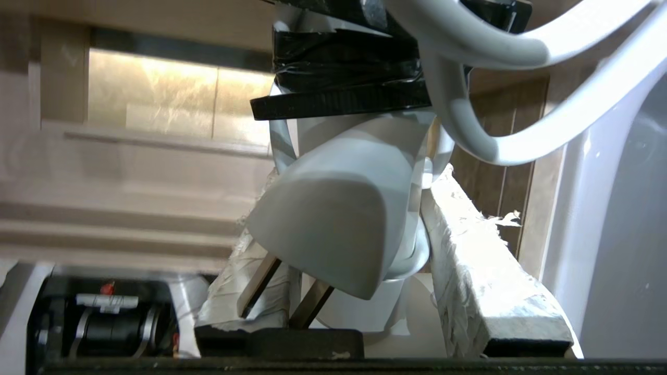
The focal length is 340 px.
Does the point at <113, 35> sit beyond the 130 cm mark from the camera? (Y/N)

N.

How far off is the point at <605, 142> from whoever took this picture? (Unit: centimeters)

48.8 cm.

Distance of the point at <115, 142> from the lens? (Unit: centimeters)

68.6 cm.

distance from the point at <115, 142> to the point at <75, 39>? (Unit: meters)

0.202 m.

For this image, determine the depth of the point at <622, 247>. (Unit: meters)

0.502 m.

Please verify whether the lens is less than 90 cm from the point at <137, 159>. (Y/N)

Y.

